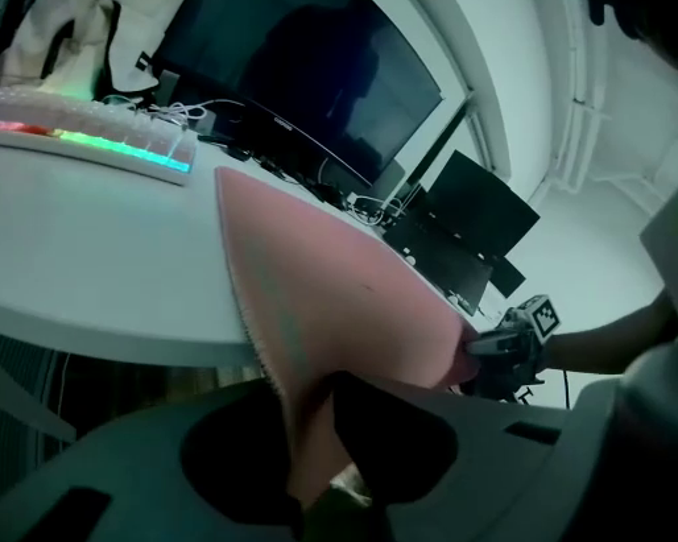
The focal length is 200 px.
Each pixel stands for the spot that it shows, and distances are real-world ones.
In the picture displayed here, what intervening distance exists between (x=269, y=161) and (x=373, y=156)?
282 millimetres

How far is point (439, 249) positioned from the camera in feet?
2.086

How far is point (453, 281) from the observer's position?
579 millimetres

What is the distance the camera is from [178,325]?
0.059 metres

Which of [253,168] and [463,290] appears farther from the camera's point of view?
[463,290]

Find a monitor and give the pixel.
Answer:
(296, 66)

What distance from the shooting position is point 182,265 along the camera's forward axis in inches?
3.06

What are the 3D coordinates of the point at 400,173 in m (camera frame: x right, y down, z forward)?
(0.257, -0.396, 0.770)

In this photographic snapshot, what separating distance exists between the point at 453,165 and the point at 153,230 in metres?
0.813

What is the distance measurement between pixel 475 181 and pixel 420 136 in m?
0.526

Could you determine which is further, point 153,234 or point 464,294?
point 464,294

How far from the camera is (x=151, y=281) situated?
0.060 meters

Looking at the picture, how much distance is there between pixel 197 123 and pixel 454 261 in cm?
81.0

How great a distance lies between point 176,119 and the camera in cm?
27.0

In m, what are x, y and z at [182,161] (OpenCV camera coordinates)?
(-0.135, -0.100, 0.132)

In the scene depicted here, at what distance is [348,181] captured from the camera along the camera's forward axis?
0.695m

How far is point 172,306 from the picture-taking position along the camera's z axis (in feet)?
0.201

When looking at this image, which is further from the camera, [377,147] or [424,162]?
[424,162]
